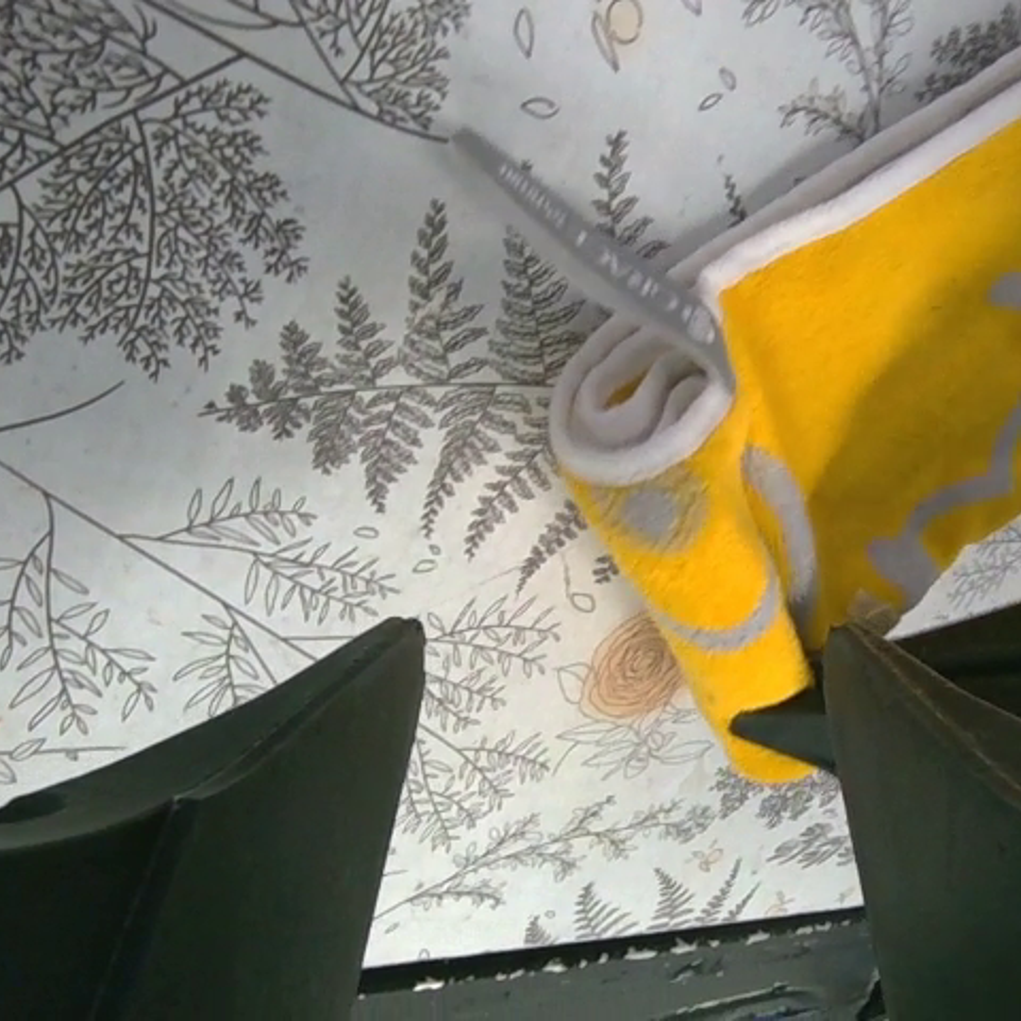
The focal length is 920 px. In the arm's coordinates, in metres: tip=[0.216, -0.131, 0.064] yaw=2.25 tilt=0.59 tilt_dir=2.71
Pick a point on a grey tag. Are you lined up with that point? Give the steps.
Grey tag: pixel (611, 271)
Going straight down, the gripper lands at: (474, 467)
Error right in the picture ≈ 0.031 m
Error up in the picture ≈ 0.038 m
Picture right, in the arm's axes = (cos(yaw), sin(yaw)) = (cos(2.25), sin(2.25)) = (-0.628, 0.778)
Picture up, in the arm's axes = (-sin(yaw), cos(yaw)) = (-0.778, -0.628)
Move = error right × picture right + error up × picture up = 0.031 × (-0.628, 0.778) + 0.038 × (-0.778, -0.628) = (-0.049, 0.000) m
New position = tip + move = (0.216, -0.131) + (-0.049, 0.000) = (0.167, -0.131) m
Distance to move = √((-0.049)² + 0.000²) = 0.049 m
Lined up (within 0.02 m)? 0.049 ≥ 0.02, so no
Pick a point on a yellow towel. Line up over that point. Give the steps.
Yellow towel: pixel (968, 309)
Going straight down, the gripper lands at: (474, 467)
Error right in the picture ≈ 0.126 m
Error up in the picture ≈ 0.014 m
Picture right, in the arm's axes = (cos(yaw), sin(yaw)) = (cos(2.25), sin(2.25)) = (-0.628, 0.778)
Picture up, in the arm's axes = (-sin(yaw), cos(yaw)) = (-0.778, -0.628)
Move = error right × picture right + error up × picture up = 0.126 × (-0.628, 0.778) + 0.014 × (-0.778, -0.628) = (-0.090, 0.089) m
New position = tip + move = (0.216, -0.131) + (-0.090, 0.089) = (0.126, -0.042) m
Distance to move = √((-0.090)² + 0.089²) = 0.127 m
Lined up already (within 0.02 m)? 0.127 ≥ 0.02, so no
